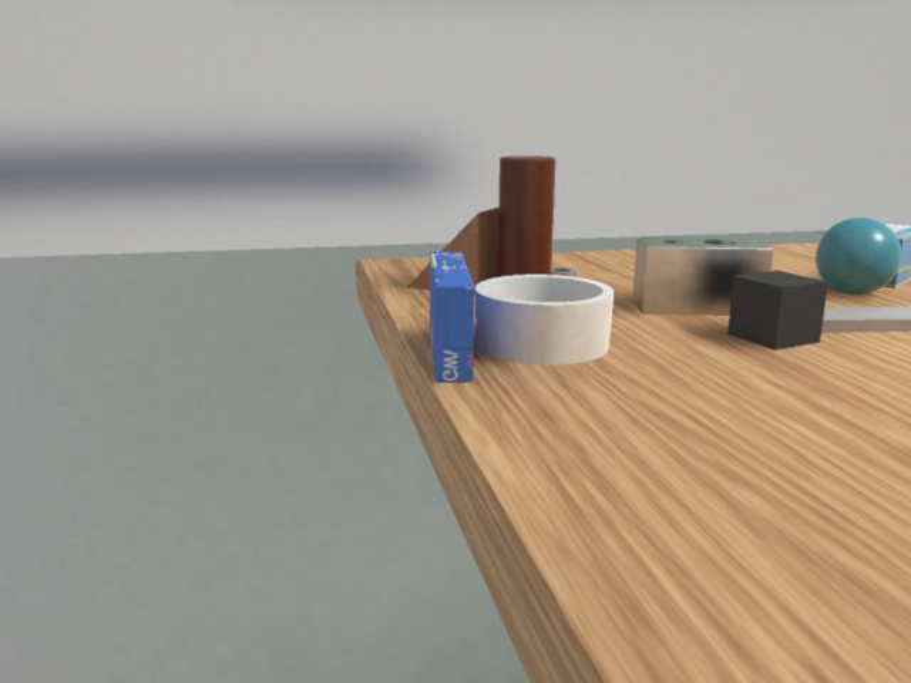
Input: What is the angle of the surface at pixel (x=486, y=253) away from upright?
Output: 0 deg
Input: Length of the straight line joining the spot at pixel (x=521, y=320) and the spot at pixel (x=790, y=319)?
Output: 120 millimetres
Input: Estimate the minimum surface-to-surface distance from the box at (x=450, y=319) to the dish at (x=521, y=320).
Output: 5 millimetres
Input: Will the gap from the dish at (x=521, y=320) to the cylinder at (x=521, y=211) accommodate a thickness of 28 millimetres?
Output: Yes
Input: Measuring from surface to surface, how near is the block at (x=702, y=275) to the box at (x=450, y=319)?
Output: 98 millimetres
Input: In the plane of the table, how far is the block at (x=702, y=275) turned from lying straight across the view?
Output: 4 deg
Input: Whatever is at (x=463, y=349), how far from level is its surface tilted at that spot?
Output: 90 deg
